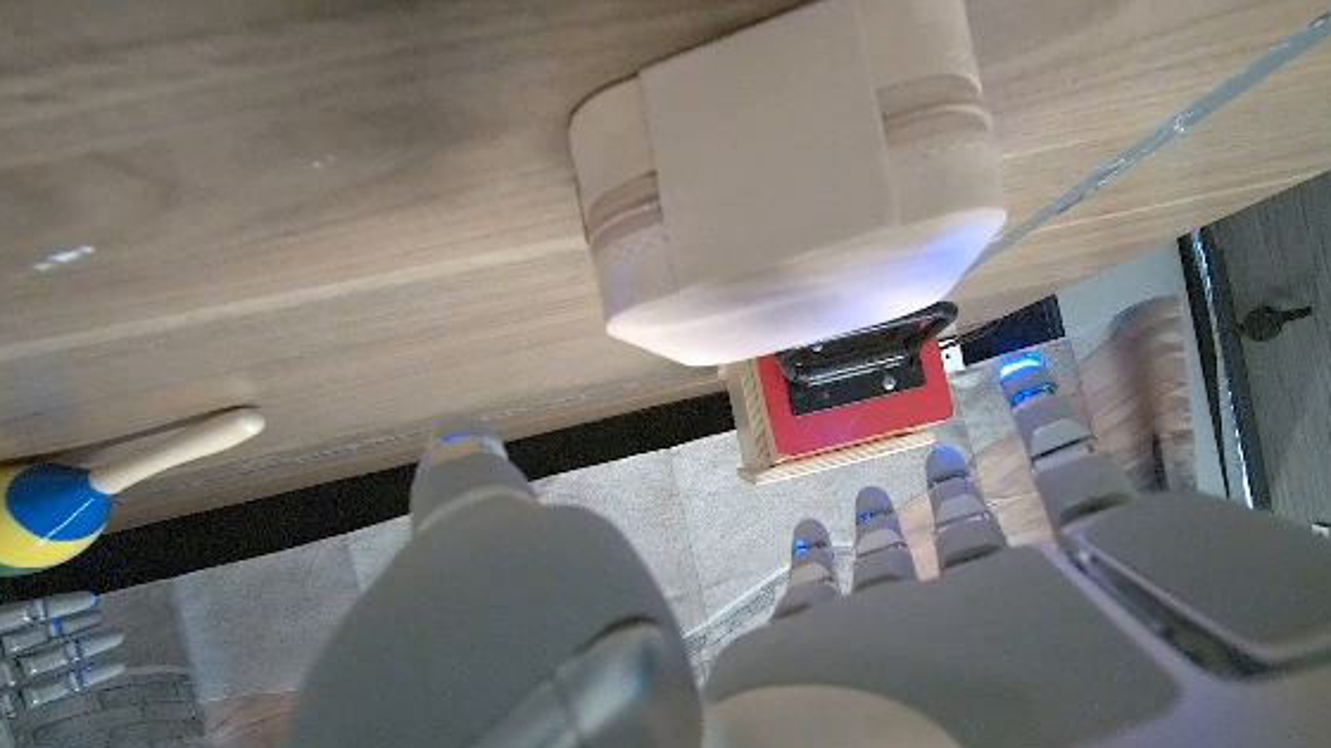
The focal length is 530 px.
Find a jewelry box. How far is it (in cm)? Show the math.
Position in the image: (785, 174)
Endpoints: (584, 227), (991, 130)
Apparent size = √((991 - 584)² + (227 - 130)²) = 418 px
True size ≈ 8.9 cm
Depth = focal length · true size / apparent size = 530 · 8.9 / 418 = 11.3 cm
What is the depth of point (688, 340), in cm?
14.7
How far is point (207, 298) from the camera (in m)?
0.171
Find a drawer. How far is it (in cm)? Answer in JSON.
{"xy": [844, 404], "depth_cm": 33.1}
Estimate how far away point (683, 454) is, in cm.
74.8
